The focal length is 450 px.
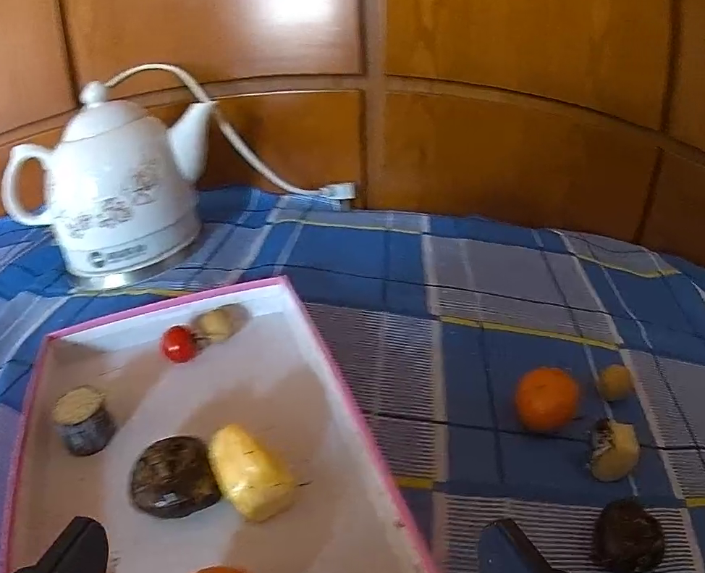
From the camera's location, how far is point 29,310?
348mm

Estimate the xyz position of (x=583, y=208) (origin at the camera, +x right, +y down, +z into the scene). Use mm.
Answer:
(304, -117, 531)

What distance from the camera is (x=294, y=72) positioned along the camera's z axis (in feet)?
1.57

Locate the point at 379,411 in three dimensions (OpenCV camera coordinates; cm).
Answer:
(1.7, 7.5, 26.2)

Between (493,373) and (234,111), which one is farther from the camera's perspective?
(234,111)

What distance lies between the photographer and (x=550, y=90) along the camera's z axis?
0.46m

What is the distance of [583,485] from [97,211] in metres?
0.42

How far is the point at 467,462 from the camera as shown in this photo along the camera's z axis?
0.23m

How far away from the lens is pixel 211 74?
478mm

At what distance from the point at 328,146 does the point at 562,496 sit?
0.45 m

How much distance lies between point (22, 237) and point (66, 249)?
249 millimetres

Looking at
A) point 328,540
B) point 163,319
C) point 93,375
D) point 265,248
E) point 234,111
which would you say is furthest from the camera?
point 234,111

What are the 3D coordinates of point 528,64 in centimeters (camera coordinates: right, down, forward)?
(20.7, -26.8, 44.6)

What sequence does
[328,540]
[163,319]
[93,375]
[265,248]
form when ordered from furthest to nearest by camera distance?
[265,248]
[163,319]
[93,375]
[328,540]

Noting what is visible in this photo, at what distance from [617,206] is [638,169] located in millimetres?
61

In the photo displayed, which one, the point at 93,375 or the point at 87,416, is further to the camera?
the point at 93,375

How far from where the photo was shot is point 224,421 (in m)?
0.24

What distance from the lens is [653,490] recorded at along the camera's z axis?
0.21 meters

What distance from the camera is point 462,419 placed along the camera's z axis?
26.0cm

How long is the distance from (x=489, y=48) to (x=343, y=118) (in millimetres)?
195

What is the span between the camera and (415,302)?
1.190 ft

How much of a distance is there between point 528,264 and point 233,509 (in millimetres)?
372

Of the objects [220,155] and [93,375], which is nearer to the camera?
[93,375]
